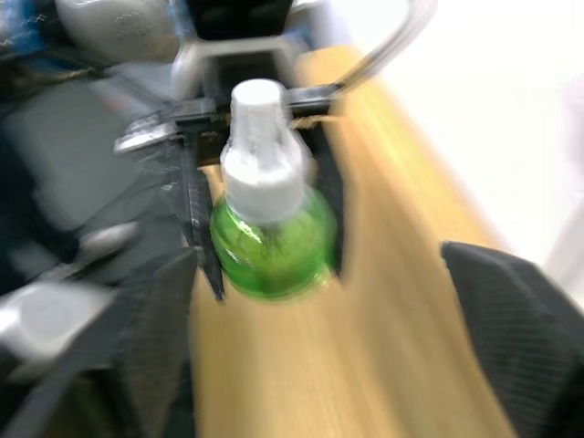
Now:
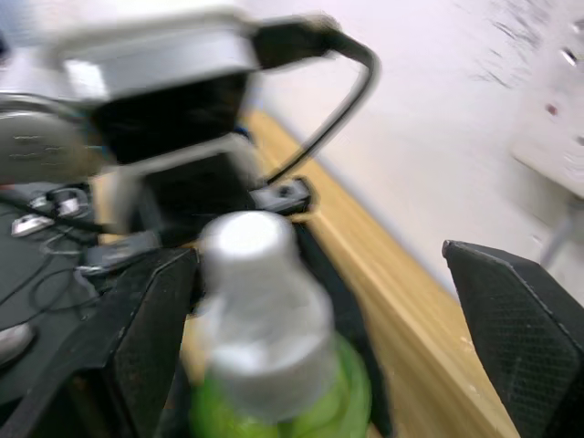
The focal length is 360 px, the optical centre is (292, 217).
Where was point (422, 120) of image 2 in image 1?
[503, 62]
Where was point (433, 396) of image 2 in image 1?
[452, 338]
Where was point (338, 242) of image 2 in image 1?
[395, 184]
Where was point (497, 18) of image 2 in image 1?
out of view
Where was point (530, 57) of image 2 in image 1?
out of view
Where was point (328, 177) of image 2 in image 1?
[399, 121]
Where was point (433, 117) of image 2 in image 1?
[515, 58]
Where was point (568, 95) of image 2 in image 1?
out of view
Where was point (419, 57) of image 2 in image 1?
out of view
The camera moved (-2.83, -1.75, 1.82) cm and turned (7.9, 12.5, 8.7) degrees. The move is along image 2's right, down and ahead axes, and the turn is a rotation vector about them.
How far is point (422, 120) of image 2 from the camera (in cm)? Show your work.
Same point in image 1: (503, 62)
Lens distortion: small
Without the rotation = (503, 62) rotated by (-7.9, -12.5, -8.7) degrees = (383, 108)
Parallax in x = 383 - 422 = -39 px
Pixels from centre = 383 - 292 = 91 px
Depth = (focal length × move right - pixels from centre × move ahead) / parallax = (360 × (-2.83) - 91 × 1.82) / (-39) = (-1018.8 - 165.62) / (-39) = -1184.42 / (-39) = 30.4 cm
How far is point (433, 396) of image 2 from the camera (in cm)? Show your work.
Same point in image 1: (452, 338)
Lens distortion: small
Without the rotation = (452, 338) rotated by (-7.9, -12.5, -8.7) degrees = (390, 365)
Parallax in x = 390 - 433 = -43 px
Pixels from centre = 390 - 292 = 98 px
Depth = (focal length × move right - pixels from centre × move ahead) / parallax = (360 × (-2.83) - 98 × 1.82) / (-43) = (-1018.8 - 178.36) / (-43) = -1197.16 / (-43) = 27.8 cm
